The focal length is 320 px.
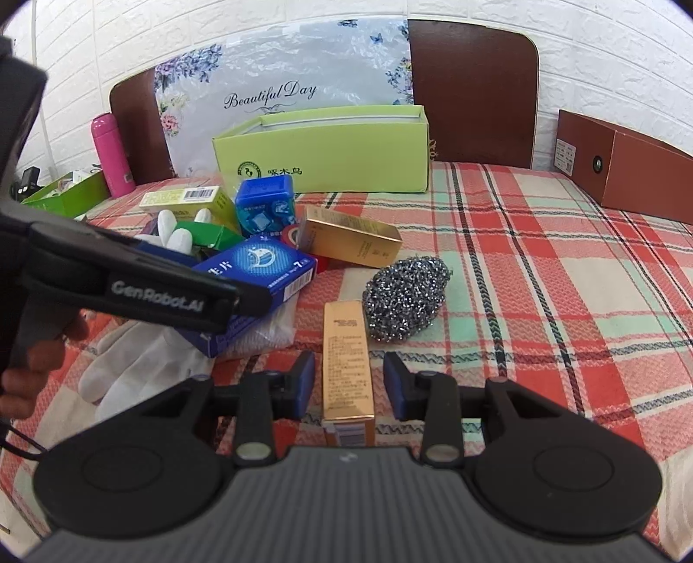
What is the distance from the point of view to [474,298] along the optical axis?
22.9 cm

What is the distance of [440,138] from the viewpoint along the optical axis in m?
0.472

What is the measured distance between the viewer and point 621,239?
27.5 centimetres

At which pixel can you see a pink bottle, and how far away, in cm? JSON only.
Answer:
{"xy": [108, 156], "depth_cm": 50.5}

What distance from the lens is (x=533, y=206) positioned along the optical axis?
33.9 centimetres

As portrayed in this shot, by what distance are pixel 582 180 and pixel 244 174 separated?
487 millimetres

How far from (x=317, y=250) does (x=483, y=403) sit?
0.612 feet

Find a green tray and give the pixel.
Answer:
(65, 195)

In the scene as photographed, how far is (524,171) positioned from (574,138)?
10.7 centimetres

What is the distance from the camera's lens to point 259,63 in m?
0.433

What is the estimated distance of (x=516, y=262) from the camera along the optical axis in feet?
0.851

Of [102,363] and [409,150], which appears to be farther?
[409,150]

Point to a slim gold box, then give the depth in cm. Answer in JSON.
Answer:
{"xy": [348, 368], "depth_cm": 15.2}

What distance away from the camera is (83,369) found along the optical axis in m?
0.185

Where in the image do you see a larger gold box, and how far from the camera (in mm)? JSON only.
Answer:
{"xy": [351, 236], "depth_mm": 246}

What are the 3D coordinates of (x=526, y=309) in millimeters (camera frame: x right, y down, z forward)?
(133, 21, 213)

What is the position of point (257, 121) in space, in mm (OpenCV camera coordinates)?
(-153, -271, 482)

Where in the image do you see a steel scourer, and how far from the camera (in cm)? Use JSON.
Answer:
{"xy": [405, 299], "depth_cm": 18.9}

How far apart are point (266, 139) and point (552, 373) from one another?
1.248ft

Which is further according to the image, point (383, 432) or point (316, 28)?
point (316, 28)

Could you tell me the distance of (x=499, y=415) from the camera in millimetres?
69
